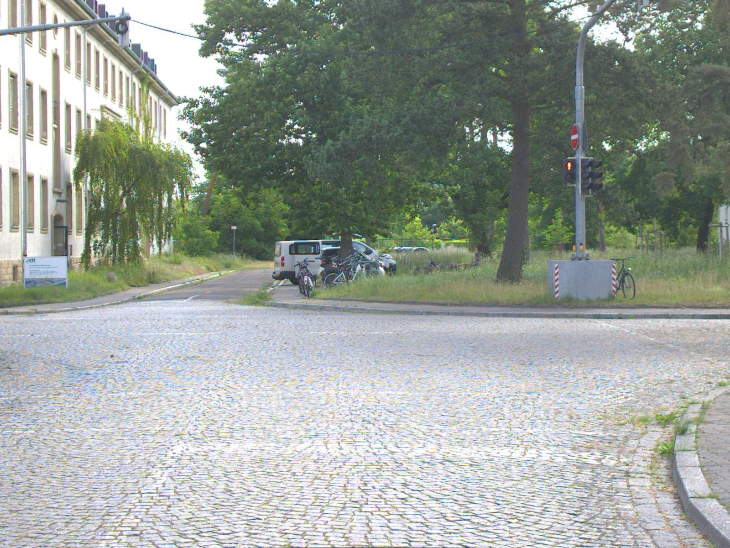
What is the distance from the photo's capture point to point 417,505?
9.29 meters

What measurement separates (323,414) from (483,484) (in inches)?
158

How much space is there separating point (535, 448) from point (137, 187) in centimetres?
5620

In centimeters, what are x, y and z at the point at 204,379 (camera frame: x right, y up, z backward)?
(-181, -118, -1759)

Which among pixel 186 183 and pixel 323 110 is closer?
pixel 323 110

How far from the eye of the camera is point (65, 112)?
208 feet

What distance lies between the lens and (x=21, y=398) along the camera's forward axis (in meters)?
15.8

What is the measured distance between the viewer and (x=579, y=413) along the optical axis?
47.1 ft

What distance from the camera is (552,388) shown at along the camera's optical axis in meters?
16.7

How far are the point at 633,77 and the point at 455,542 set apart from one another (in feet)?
107

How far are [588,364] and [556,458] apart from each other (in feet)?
28.6

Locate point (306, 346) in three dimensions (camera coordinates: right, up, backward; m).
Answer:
(-0.86, -1.06, -23.04)

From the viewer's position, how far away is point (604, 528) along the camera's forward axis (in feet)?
28.7

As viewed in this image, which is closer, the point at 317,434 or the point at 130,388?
the point at 317,434

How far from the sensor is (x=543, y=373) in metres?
18.5

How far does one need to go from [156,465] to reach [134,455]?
57 centimetres

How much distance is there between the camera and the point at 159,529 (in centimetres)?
835

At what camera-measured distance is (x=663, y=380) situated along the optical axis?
58.8 feet

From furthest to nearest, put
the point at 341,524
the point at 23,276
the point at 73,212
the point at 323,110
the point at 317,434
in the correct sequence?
the point at 73,212 → the point at 323,110 → the point at 23,276 → the point at 317,434 → the point at 341,524

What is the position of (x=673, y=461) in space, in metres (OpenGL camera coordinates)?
(2.29, -1.38, -11.61)

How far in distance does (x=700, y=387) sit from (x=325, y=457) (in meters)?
7.29

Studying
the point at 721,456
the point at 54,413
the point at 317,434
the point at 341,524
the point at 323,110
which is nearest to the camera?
the point at 341,524

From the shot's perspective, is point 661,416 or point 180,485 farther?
point 661,416
